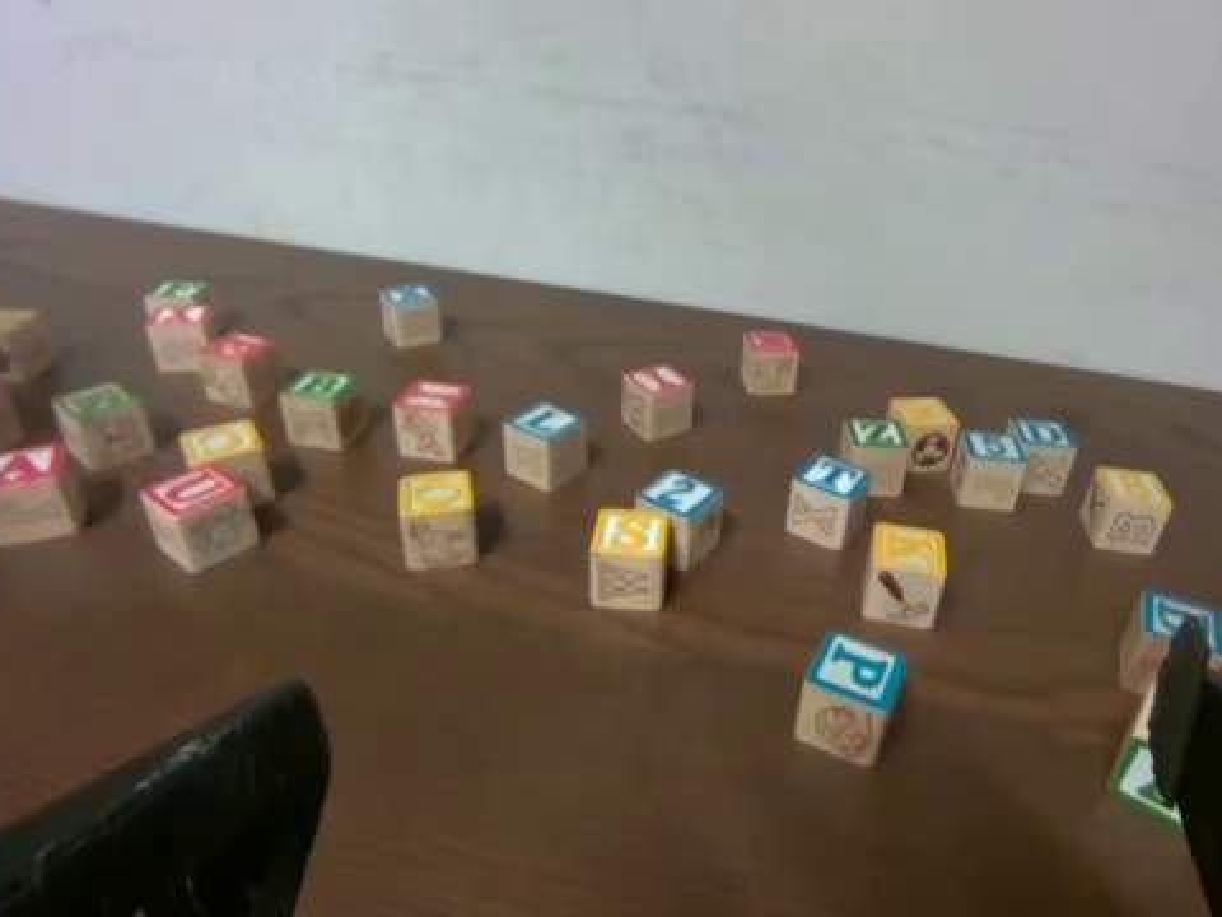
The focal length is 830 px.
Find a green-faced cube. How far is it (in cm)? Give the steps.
Position in the image: (322, 403)
Opposite edges: (324, 370), (324, 447)
Size in the image = 447 - 370 = 77 px
Physical size: about 4.0 cm
Distance from the camera = focal length * physical size / size in the image = 830 * 4.0 / 77 = 43.1 cm
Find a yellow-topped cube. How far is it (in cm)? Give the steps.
Position in the image: (905, 576)
Opposite edges: (897, 624), (914, 528)
Size in the image = sqrt((914 - 897)^2 + (624 - 528)^2) = 97 px
Physical size: about 4.1 cm
Distance from the camera = focal length * physical size / size in the image = 830 * 4.1 / 97 = 35.1 cm
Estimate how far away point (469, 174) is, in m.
0.62
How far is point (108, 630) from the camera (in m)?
0.32
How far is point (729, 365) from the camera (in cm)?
55.3
